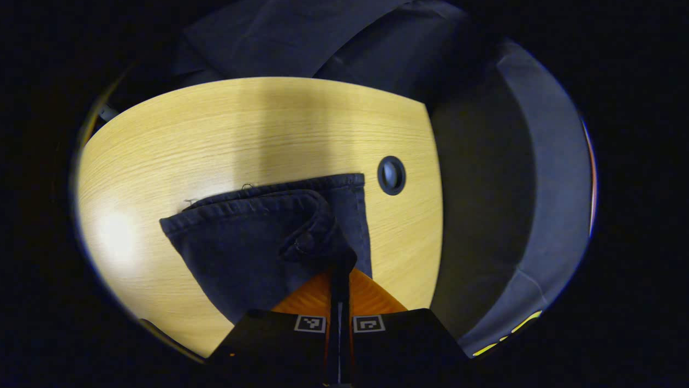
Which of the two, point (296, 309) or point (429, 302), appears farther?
point (429, 302)

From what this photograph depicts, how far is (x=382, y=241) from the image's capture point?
22.4cm

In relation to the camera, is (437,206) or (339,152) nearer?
(339,152)

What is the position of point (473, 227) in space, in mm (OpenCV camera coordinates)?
(226, 64, 241)

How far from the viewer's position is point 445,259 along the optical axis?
0.300 m

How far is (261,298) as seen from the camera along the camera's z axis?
0.135 meters

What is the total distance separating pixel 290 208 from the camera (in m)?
0.156

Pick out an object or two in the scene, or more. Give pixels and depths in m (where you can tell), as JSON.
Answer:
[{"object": "dark denim jeans", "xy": [258, 244], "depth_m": 0.141}, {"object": "round dark cable grommet", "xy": [391, 175]}, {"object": "pale wooden worktop", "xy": [215, 134], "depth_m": 0.122}]

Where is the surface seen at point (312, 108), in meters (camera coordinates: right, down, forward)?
(-0.035, -0.106, 0.168)

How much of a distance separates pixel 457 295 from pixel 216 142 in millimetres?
486

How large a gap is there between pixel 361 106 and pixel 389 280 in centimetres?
29.2

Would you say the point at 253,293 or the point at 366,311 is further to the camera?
the point at 253,293

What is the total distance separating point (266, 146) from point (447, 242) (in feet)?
1.166

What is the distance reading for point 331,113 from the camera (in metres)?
0.180

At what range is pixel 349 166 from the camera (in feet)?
0.639

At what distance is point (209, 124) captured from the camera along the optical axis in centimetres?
11.6

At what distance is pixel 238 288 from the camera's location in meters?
0.125

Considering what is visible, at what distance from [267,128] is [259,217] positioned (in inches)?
3.82
